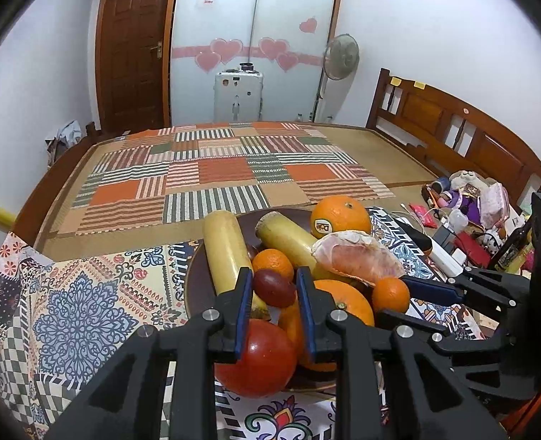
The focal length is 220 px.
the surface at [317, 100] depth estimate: 176 cm
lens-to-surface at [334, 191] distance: 70 cm
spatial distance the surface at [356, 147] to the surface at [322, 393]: 117 cm
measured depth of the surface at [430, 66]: 83 cm
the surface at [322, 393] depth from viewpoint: 13 cm
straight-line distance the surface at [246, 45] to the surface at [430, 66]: 147 cm
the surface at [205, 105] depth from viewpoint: 172 cm
